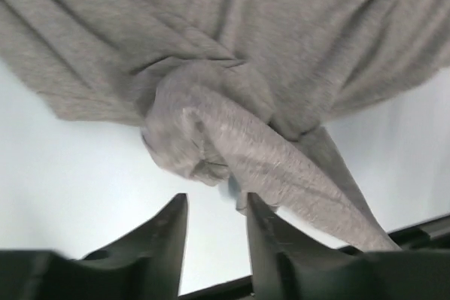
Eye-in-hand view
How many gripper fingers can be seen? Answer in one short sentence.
There are two gripper fingers in view.
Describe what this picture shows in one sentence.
A crumpled grey-brown cloth lies on a white surface, with the two dark fingers of a gripper reaching in from the bottom edge.
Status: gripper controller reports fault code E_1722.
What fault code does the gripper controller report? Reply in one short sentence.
The gripper controller reports fault code E_1722.
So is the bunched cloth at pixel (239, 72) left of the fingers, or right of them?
right
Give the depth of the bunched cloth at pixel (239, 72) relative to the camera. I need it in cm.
approximately 26.8 cm
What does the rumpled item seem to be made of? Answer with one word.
Fabric
